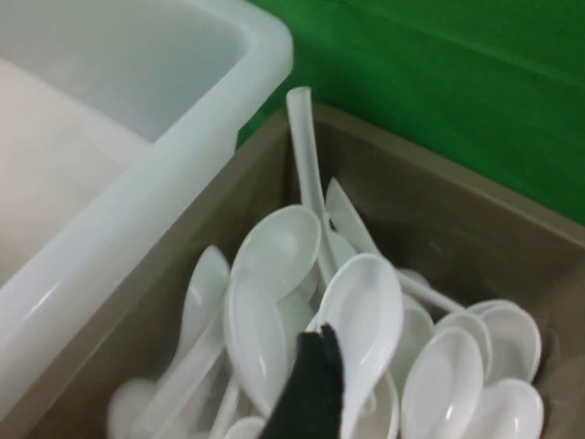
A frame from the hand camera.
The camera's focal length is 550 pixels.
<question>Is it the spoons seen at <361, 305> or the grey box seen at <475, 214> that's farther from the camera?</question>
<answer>The grey box, by depth.</answer>
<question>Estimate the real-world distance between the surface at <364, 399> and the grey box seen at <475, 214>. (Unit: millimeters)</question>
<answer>roughly 137 mm</answer>
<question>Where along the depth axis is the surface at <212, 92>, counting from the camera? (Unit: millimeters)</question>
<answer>Close to 291 mm.</answer>
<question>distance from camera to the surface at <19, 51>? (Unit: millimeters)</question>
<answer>Roughly 476 mm from the viewpoint.</answer>
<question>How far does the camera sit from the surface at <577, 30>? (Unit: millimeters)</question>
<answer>Its depth is about 256 mm.</answer>
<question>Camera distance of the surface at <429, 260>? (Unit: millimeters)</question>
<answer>Around 380 mm.</answer>
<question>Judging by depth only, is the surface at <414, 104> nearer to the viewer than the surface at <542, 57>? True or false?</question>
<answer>False.</answer>
